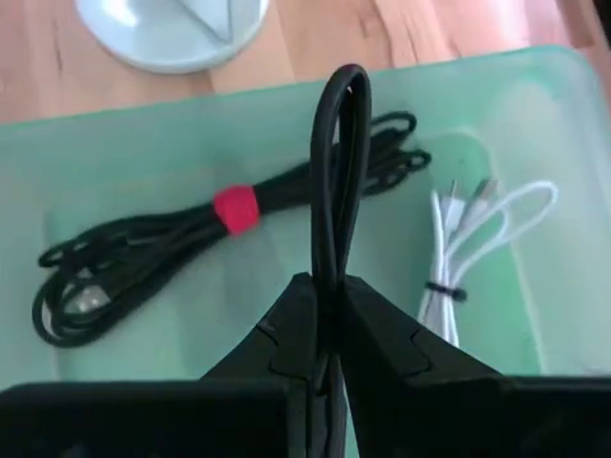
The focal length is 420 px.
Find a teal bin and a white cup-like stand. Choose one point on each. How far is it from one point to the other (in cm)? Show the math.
Teal bin: at (18, 183), depth ≈ 20.4 cm
White cup-like stand: at (171, 36), depth ≈ 21.1 cm
Gap across the image ≈ 10.6 cm
Depth gap = 21.1 - 20.4 = 0.7 cm
Total distance = √(gap across the image² + depth gap²) = √(10.6² + 0.7²) = 10.6 cm
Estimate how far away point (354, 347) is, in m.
0.08
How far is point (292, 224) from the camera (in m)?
0.21
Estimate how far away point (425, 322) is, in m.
0.20
